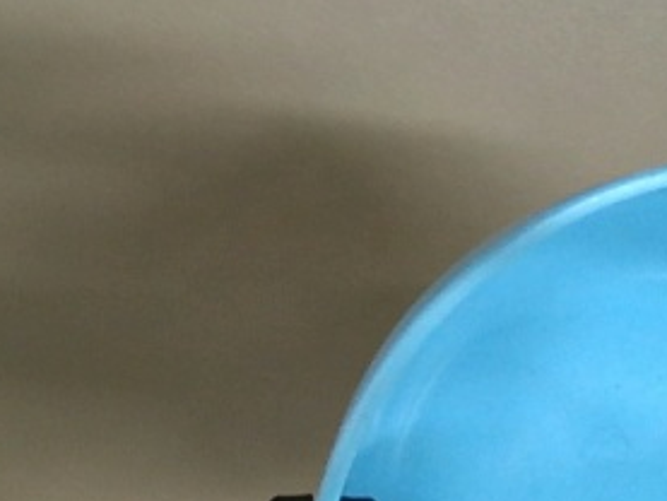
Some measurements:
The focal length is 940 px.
Pixel <391, 246> appears at a camera distance of 31.5 centimetres.
Relative to the camera, pixel <600, 56> sits at a depth of 30.2 centimetres.
The camera sees pixel <80, 42> at a depth of 28.5 centimetres.
In this image, the depth of pixel <482, 90> is roughly 30.1 centimetres.
Out of pixel <569, 393> and pixel <350, 27>, closest to the camera is pixel <569, 393>.
Measured point to point, pixel <569, 393> and pixel <80, 42> are 18.6 centimetres apart.
The real-world distance between pixel <475, 215> and pixel <600, 56> is approximately 6.7 centimetres.
Pixel <475, 215> is at a depth of 31.5 centimetres.
